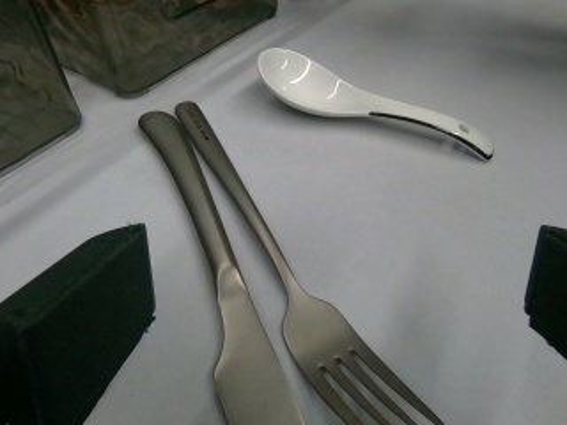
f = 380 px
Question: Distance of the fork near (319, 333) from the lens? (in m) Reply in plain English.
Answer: From the viewpoint of this photo, the fork near (319, 333) is 0.132 meters away.

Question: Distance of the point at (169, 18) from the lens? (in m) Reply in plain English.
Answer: From the viewpoint of this photo, the point at (169, 18) is 0.210 meters away.

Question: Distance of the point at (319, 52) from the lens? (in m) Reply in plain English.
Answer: From the viewpoint of this photo, the point at (319, 52) is 0.261 meters away.

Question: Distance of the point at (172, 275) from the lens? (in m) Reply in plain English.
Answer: From the viewpoint of this photo, the point at (172, 275) is 0.147 meters away.

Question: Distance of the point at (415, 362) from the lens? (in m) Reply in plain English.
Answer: From the viewpoint of this photo, the point at (415, 362) is 0.128 meters away.

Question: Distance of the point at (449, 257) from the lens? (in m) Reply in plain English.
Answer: From the viewpoint of this photo, the point at (449, 257) is 0.157 meters away.

